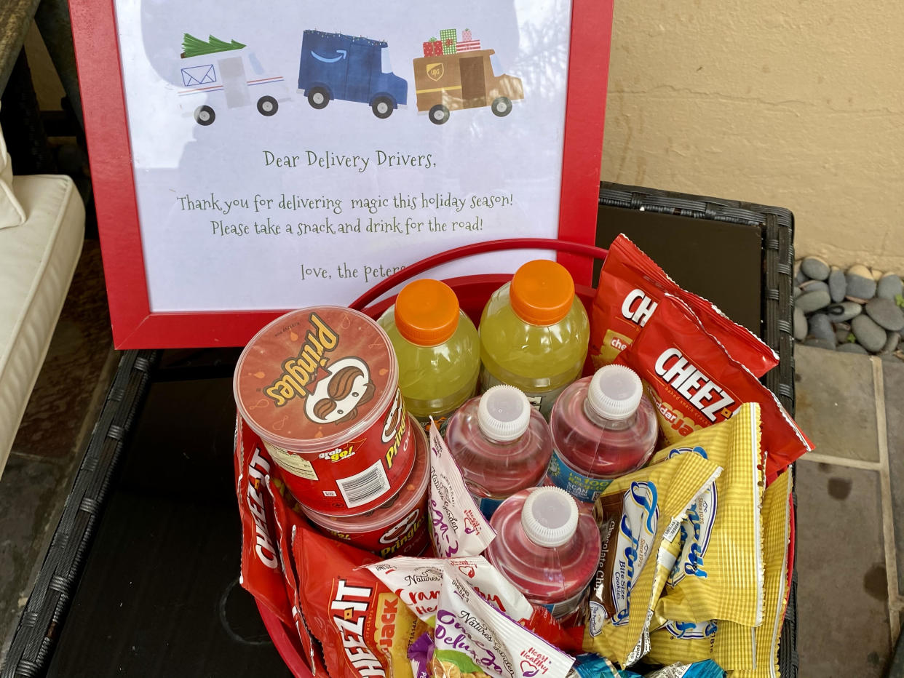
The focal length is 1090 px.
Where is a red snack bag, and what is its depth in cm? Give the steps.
Position in the image: (258, 524)
Endpoints: (239, 417), (287, 625)
Size in the image = sqrt((287 - 239)^2 + (625 - 417)^2) = 213 px
Physical size: about 12.0 cm
Depth = focal length * physical size / size in the image = 1090 * 12.0 / 213 = 61.4 cm
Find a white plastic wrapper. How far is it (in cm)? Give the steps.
Position in the image: (429, 583)
Endpoints: (366, 567), (529, 601)
Size in the image = sqrt((529 - 366)^2 + (601 - 567)^2) = 167 px
Physical size: about 8.8 cm
Depth = focal length * physical size / size in the image = 1090 * 8.8 / 167 = 57.4 cm
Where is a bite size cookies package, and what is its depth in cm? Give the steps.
Position in the image: (637, 550)
Endpoints: (603, 655), (675, 455)
Size in the image = sqrt((675 - 603)^2 + (655 - 455)^2) = 213 px
Physical size: about 11.5 cm
Depth = focal length * physical size / size in the image = 1090 * 11.5 / 213 = 58.8 cm
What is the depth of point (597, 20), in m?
0.653
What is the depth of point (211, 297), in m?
0.725
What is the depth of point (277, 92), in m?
0.666
